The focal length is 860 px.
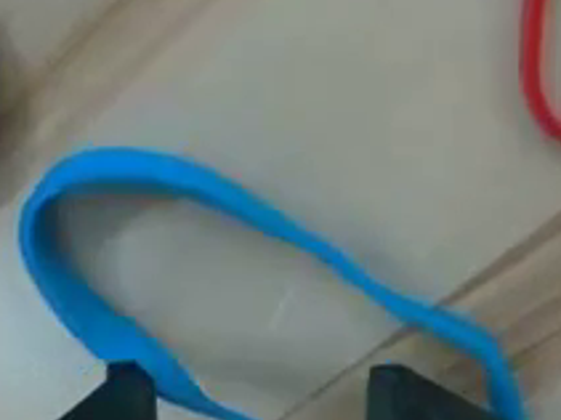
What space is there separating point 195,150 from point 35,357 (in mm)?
37

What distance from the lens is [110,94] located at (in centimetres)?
10.3

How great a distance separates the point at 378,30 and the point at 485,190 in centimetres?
2.4

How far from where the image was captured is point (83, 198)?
0.11 meters

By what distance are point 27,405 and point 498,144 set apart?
72 millimetres

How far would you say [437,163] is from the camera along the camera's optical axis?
0.11 metres

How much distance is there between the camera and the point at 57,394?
117 millimetres

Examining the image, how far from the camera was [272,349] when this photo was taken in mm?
116

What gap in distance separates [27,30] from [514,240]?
65 millimetres

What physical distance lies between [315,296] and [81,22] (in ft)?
0.15

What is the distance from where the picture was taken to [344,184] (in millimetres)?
108

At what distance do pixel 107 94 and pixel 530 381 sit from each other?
0.222 feet

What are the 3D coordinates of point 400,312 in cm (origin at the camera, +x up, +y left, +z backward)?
(-1.3, -1.5, -11.3)

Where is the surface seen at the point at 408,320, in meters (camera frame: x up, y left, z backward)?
(-0.015, -0.016, -0.115)

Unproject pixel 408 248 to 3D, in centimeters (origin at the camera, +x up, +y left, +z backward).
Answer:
(-0.5, -1.6, -11.1)

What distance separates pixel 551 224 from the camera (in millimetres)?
111

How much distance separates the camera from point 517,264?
0.370ft

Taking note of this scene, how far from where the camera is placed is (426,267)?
0.11 metres
